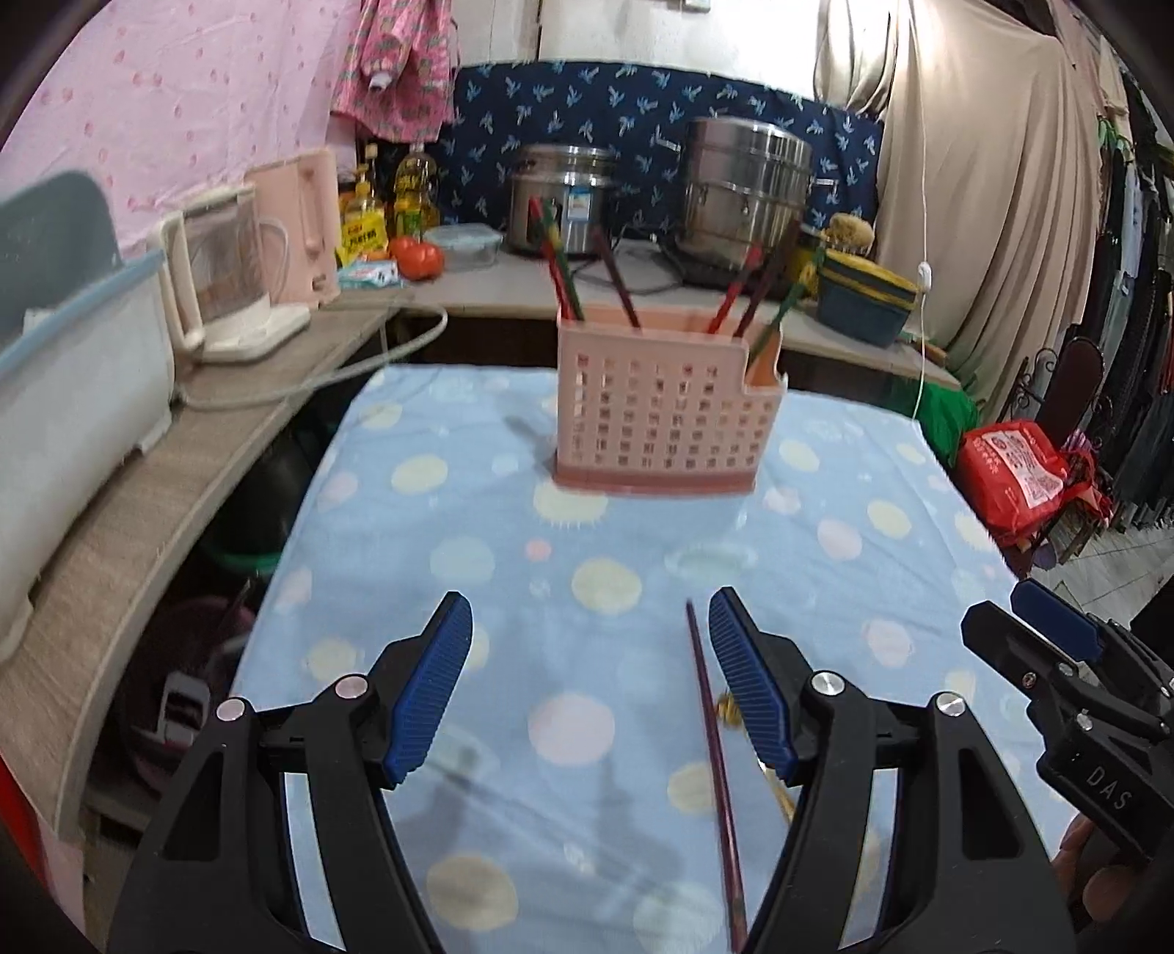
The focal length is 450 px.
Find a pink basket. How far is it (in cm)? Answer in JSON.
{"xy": [662, 409], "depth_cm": 33.5}
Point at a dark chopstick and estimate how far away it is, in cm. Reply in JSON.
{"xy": [719, 796], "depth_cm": 19.4}
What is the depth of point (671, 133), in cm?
89.5
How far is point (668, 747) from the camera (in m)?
0.219
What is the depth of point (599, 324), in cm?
35.1
